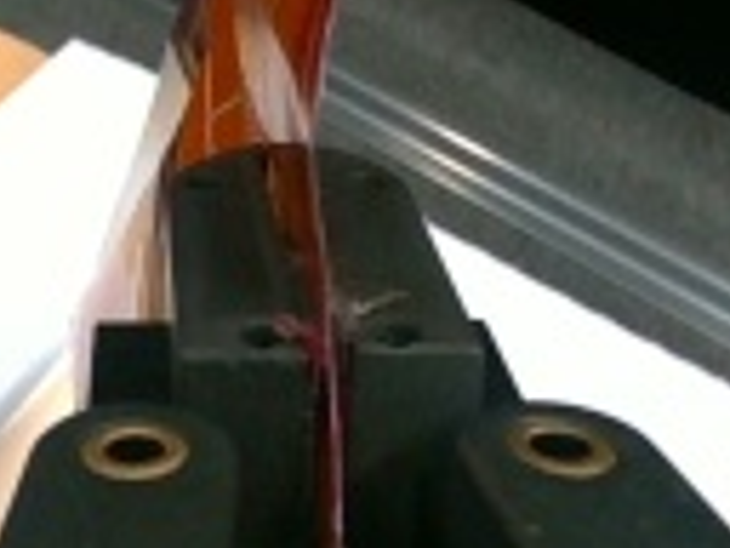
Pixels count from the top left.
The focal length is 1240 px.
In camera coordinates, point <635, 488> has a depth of 74mm.
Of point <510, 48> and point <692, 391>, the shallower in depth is point <692, 391>.
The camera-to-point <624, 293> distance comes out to 1370mm.
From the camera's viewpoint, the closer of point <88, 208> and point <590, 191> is point <88, 208>.
